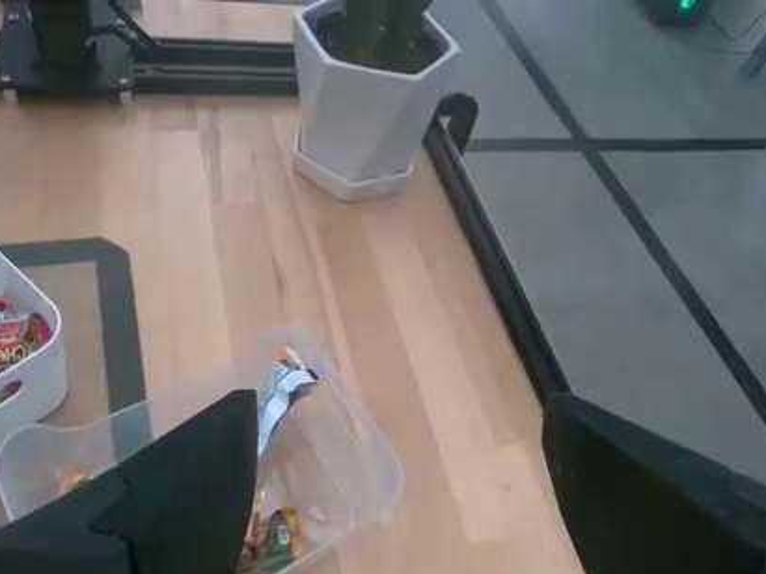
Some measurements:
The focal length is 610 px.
To be in line with the silver bar at pixel <282, 396>, the fingertips should slide 5.1 cm to the left.
For the fingers to point right at the white hexagonal pot at pixel <375, 75>, the wrist-cam view says move up.
In the gripper's forward direction, the gap from the tips to the silver bar at pixel <282, 396> measures 25.2 cm.
